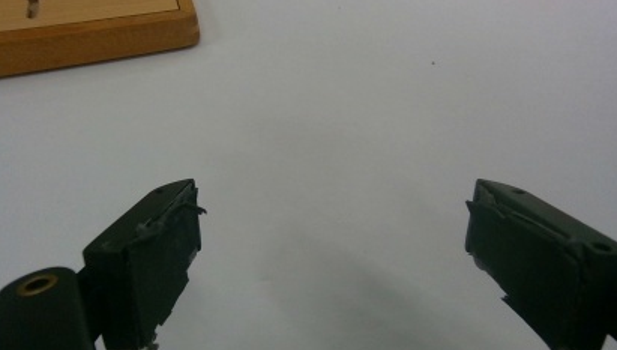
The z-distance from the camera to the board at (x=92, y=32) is 17.5 cm.
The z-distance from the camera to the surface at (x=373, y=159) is 16.6 cm.
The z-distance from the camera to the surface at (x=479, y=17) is 25.2 cm.
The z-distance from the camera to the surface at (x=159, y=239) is 7.1 cm.
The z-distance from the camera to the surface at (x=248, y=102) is 18.1 cm.
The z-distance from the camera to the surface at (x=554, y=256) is 6.5 cm.
